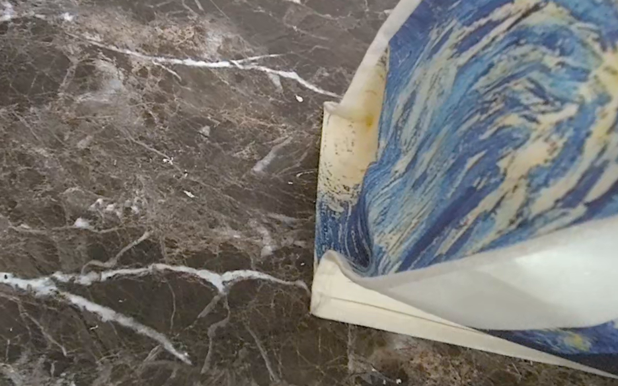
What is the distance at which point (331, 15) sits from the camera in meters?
0.41

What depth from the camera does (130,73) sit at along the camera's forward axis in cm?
30.7

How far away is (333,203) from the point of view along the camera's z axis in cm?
31.4

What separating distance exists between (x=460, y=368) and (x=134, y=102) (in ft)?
0.88

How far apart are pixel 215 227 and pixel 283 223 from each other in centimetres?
4.7

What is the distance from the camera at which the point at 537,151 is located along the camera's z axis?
160mm

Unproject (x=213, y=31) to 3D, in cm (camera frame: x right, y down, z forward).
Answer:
(-8.0, -12.4, 35.3)

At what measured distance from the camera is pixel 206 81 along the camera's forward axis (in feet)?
1.08

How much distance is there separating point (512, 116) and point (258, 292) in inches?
6.51

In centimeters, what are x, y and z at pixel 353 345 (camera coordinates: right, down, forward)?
(2.4, 8.6, 28.2)

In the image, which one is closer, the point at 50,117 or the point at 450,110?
the point at 450,110

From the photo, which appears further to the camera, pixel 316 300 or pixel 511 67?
pixel 316 300

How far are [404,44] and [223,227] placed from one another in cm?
14.6

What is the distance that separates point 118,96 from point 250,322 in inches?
6.75

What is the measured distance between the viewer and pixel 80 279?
236 millimetres

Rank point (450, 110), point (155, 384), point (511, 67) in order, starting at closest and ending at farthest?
1. point (511, 67)
2. point (450, 110)
3. point (155, 384)

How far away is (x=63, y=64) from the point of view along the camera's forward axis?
11.43 inches

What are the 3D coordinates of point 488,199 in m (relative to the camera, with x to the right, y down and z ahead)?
(0.062, 0.002, 0.175)

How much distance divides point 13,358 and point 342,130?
25.0 centimetres

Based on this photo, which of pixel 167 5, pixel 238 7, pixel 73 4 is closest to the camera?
pixel 73 4

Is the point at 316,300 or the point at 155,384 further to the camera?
the point at 316,300

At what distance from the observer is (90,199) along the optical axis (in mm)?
257

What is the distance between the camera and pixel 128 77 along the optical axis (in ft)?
1.00
